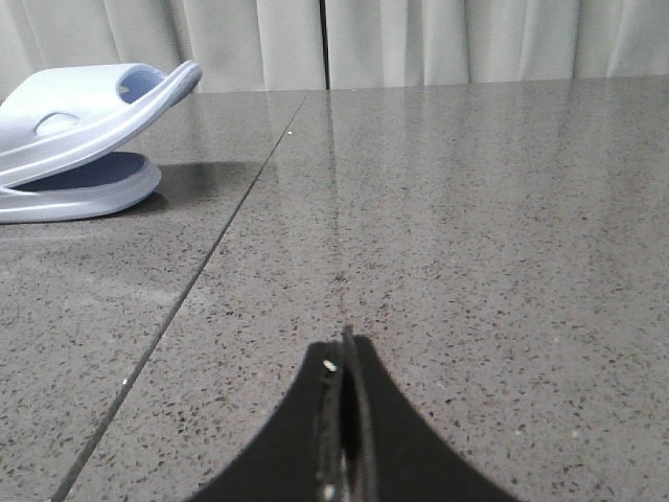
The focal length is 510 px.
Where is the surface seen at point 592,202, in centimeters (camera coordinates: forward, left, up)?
(35.6, -17.9, 2.5)

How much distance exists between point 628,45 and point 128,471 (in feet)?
2.409

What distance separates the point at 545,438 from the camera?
18.8 centimetres

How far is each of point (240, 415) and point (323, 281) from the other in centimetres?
10.0

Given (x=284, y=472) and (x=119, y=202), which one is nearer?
(x=284, y=472)

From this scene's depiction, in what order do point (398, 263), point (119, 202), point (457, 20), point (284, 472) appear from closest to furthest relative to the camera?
point (284, 472)
point (398, 263)
point (119, 202)
point (457, 20)

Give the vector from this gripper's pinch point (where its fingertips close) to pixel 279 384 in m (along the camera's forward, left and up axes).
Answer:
(0.104, 0.025, -0.030)

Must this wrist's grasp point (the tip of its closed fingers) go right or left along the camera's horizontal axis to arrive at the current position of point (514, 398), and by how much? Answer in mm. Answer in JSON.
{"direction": "right", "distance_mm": 70}

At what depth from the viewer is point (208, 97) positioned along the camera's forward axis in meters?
0.716

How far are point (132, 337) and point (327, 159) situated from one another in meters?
0.259

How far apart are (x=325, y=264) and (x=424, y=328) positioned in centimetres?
8.1

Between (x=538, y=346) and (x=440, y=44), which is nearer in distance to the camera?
(x=538, y=346)

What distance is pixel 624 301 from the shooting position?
0.257 meters

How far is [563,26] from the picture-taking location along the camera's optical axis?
657mm

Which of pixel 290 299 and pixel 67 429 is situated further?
pixel 290 299

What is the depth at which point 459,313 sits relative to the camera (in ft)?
0.842

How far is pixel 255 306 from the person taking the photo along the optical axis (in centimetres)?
27.2

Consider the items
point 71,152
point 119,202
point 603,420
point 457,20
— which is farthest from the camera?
point 457,20

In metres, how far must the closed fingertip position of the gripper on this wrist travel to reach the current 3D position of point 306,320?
0.143

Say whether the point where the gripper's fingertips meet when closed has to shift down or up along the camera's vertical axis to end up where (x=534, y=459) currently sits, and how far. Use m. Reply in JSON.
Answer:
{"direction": "down", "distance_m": 0.045}

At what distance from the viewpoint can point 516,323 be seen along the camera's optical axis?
9.70 inches

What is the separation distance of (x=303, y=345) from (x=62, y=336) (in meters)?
0.123

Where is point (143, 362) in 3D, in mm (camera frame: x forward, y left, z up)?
(239, 86, -57)

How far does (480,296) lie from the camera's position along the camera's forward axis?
0.879ft

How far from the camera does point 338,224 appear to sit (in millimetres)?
350

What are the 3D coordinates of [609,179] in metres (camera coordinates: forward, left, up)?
(0.389, -0.209, 0.045)

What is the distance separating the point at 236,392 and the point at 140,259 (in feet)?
0.467
